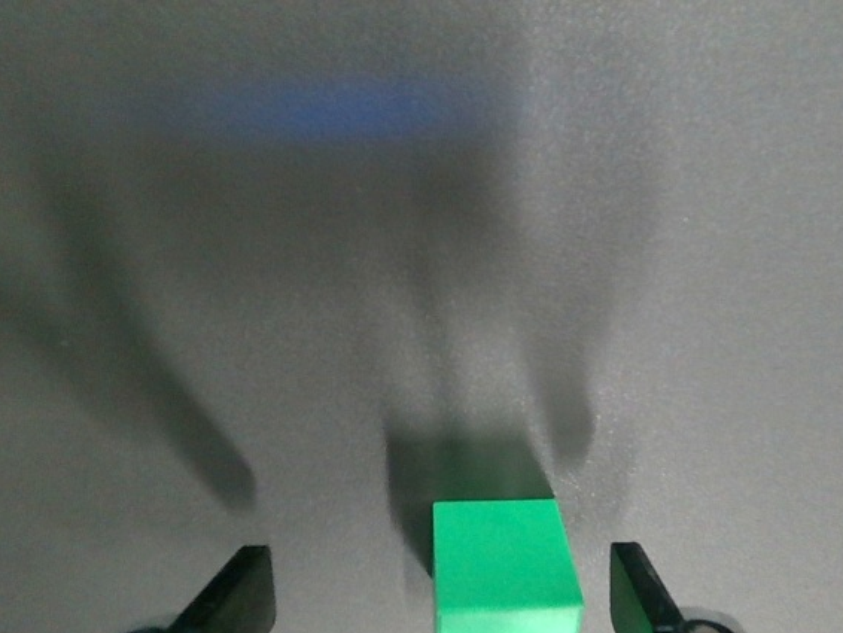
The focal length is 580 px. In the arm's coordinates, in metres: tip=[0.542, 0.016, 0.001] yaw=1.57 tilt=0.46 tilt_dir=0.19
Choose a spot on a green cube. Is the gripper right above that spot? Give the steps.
Green cube: at (504, 611)
Spot straight below the gripper: (443, 582)
Error right in the picture ≈ 0.013 m
Error up in the picture ≈ 0.020 m (measured in the arm's xy plane; from this camera angle, the point appears below the landing spot)
Picture right, in the arm's axes = (cos(yaw), sin(yaw)) = (cos(1.57), sin(1.57)) = (0.001, 1.000)
Picture up, in the arm's axes = (-sin(yaw), cos(yaw)) = (-1.000, 0.001)
Move = error right * picture right + error up * picture up = 0.013 * (0.001, 1.000) + 0.020 * (-1.000, 0.001) = (-0.020, 0.013) m
Goal = tip + move = (0.542, 0.016) + (-0.020, 0.013) = (0.522, 0.029) m
Distance to move = sqrt((-0.020)^2 + 0.013^2) = 0.024 m
Lined up (within 0.02 m)? 0.024 >= 0.02, so no
